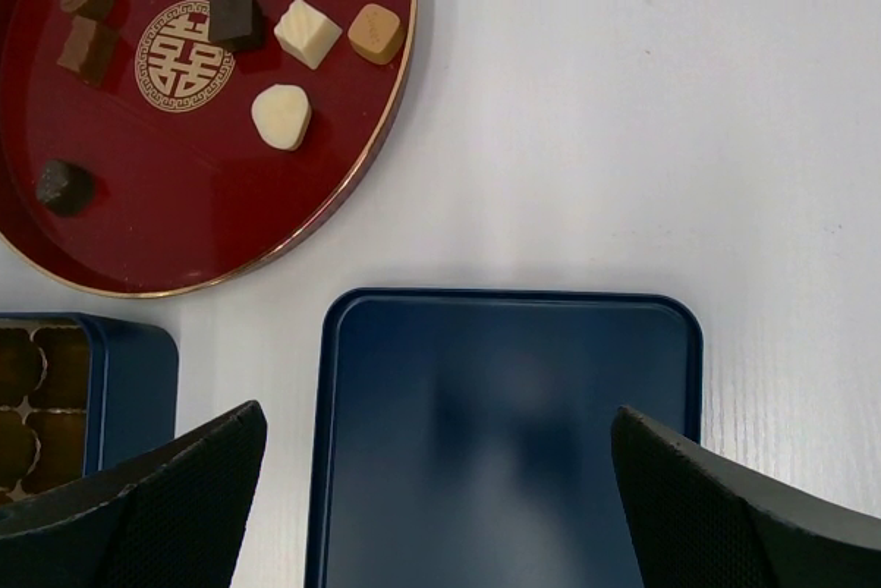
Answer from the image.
### If a flashlight at the dark blue lid were aimed straight at the gold emblem, which way across the photo would its beam point, right or left?
left

### If this image were projected onto a thin translucent screen, which side of the gold emblem would the dark blue lid seem to be on, right or left, to someone standing beside the projector?
right

### Swinging the camera right or left would put the brown chocolate at (90, 43) farther from the centre of view. Which is it?
right

